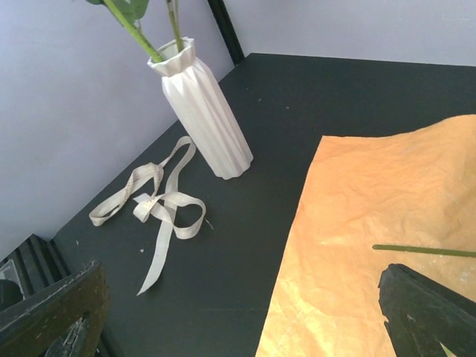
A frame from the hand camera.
Q: If the gripper pulled the vase sideways toward itself, which way would the vase slide, left or right, from the camera's view?
A: right
Q: To tow the orange paper at pixel (x=402, y=189) closer to the centre of the photo, which side of it should the rope be tied to, right or left?
A: left
